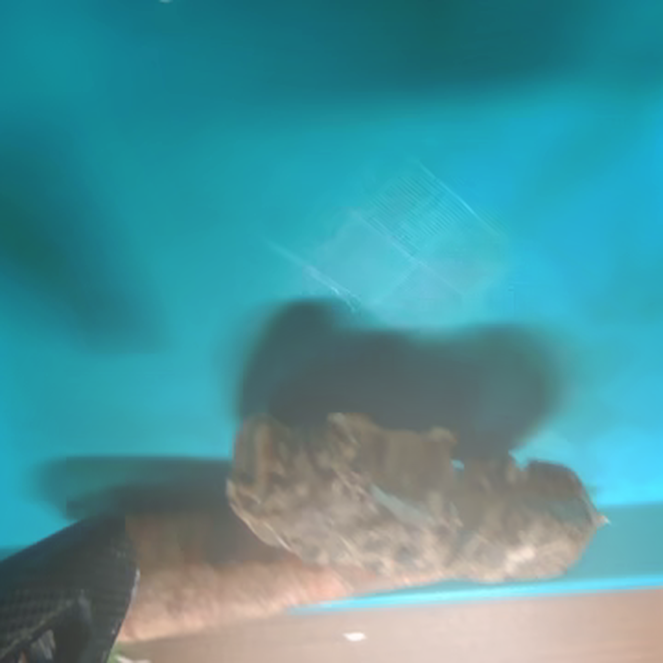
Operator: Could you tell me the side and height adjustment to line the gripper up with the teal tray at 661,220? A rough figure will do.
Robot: 4 centimetres to the right, 4 centimetres up.
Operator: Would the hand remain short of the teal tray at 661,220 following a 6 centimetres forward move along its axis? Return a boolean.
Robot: False
